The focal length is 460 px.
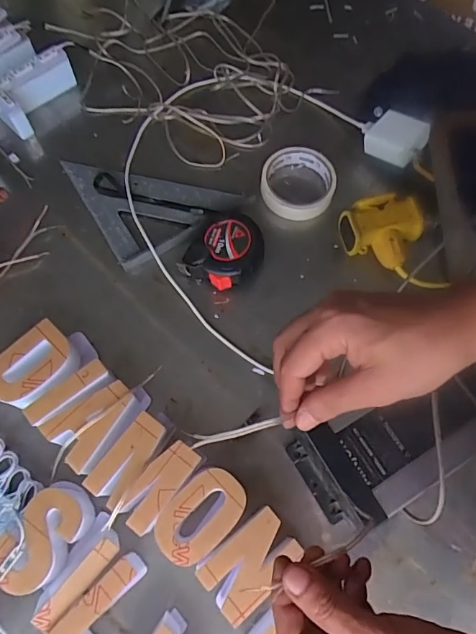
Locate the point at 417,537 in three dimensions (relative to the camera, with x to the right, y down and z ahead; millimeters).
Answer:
(171, 209, 437)

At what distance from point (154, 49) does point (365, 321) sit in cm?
59.8

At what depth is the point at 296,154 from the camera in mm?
580

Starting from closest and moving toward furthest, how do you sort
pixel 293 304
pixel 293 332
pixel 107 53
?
pixel 293 332, pixel 293 304, pixel 107 53

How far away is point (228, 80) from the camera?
629 millimetres

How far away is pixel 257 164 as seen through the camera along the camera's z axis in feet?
2.01

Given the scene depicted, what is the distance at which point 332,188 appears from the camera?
55.4 cm

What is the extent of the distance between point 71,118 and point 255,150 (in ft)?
0.88

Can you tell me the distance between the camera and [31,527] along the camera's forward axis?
1.305 ft

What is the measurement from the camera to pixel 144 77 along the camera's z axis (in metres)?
0.63

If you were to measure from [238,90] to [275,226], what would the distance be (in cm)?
21.0

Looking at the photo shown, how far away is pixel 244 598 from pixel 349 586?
0.430 ft

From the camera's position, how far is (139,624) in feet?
1.36

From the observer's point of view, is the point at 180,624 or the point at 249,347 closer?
the point at 180,624

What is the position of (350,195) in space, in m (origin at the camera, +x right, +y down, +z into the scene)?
(0.148, -0.159, 0.605)

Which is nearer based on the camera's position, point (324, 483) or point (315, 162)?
point (324, 483)

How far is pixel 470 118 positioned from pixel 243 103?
0.992ft

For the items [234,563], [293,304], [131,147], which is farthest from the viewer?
[131,147]

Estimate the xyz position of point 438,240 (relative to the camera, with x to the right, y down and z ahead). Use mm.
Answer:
(236, -90, 543)

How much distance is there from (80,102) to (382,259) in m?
0.47

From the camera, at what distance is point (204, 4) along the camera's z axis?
2.382ft

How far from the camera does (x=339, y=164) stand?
1.992ft

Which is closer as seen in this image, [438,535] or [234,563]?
[234,563]
